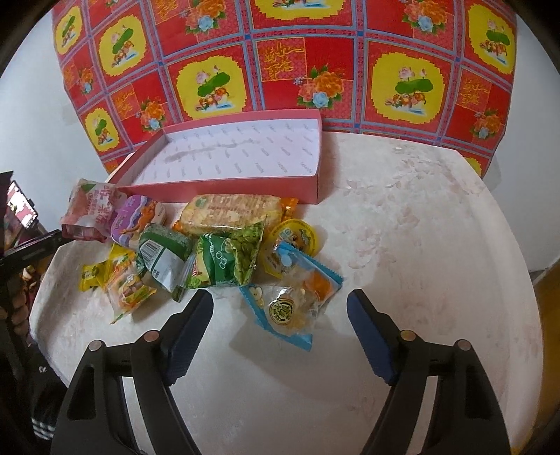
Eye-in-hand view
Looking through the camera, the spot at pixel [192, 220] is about 16.9 cm away.
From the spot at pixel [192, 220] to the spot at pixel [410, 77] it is 32.6 cm.
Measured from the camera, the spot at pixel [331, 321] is 12.9 cm away.
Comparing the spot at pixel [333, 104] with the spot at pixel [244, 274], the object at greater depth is the spot at pixel [333, 104].
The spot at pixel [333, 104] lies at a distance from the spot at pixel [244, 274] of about 27.3 cm.
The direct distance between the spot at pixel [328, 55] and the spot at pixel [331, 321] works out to 30.3 cm.
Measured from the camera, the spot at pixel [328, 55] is 20.5 cm away.
